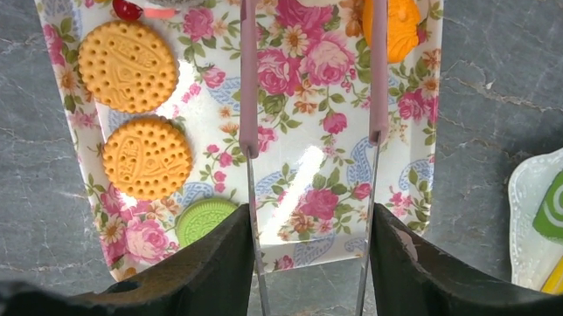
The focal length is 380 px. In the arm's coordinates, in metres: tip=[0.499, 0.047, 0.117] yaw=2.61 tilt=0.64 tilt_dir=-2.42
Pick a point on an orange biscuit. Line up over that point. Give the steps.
Orange biscuit: at (126, 58)
Where the gripper would land: (277, 152)
Gap right in the picture ~ -0.079 m
Gap up in the picture ~ 0.059 m
Picture right, in the arm's axes = (cos(yaw), sin(yaw)) = (cos(2.61), sin(2.61)) = (-0.862, 0.507)
Picture up, in the arm's axes = (-sin(yaw), cos(yaw)) = (-0.507, -0.862)
Move = gap right * picture right + gap up * picture up = -0.079 * (-0.862, 0.507) + 0.059 * (-0.507, -0.862) = (0.038, -0.091) m
Goal = tip + move = (0.499, 0.047) + (0.038, -0.091) = (0.537, -0.044) m
Distance to move = sqrt(0.038**2 + (-0.091)**2) = 0.099 m
Already lined up (within 0.02 m)? 0.099 >= 0.02, so no
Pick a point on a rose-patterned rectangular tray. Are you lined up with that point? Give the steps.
Rose-patterned rectangular tray: at (314, 50)
Where the gripper would land: (277, 152)
Gap right in the picture ~ 0.024 m
Gap up in the picture ~ 0.063 m
Picture right, in the arm's axes = (cos(yaw), sin(yaw)) = (cos(2.61), sin(2.61)) = (-0.862, 0.507)
Picture up, in the arm's axes = (-sin(yaw), cos(yaw)) = (-0.507, -0.862)
Move = gap right * picture right + gap up * picture up = 0.024 * (-0.862, 0.507) + 0.063 * (-0.507, -0.862) = (-0.053, -0.042) m
Goal = tip + move = (0.499, 0.047) + (-0.053, -0.042) = (0.446, 0.005) m
Distance to move = sqrt((-0.053)**2 + (-0.042)**2) = 0.068 m
Lined up (within 0.02 m)? 0.068 >= 0.02, so no
